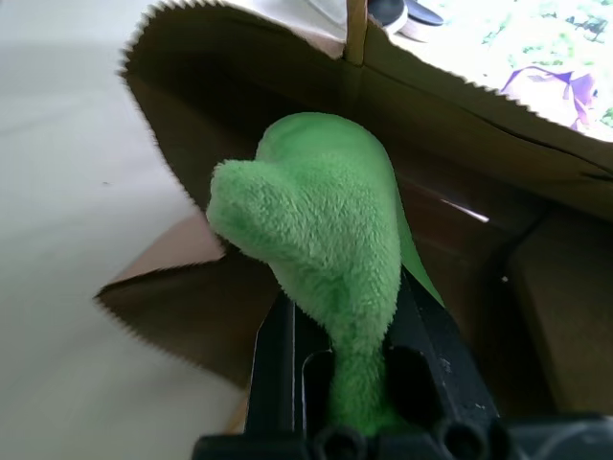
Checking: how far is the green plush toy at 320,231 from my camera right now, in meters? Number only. 0.058
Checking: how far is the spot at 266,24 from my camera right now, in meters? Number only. 0.073
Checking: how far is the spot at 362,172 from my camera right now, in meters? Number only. 0.068
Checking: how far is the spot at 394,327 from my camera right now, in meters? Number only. 0.061
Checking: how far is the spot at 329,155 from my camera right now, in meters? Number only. 0.067
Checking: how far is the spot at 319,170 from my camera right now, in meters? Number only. 0.063
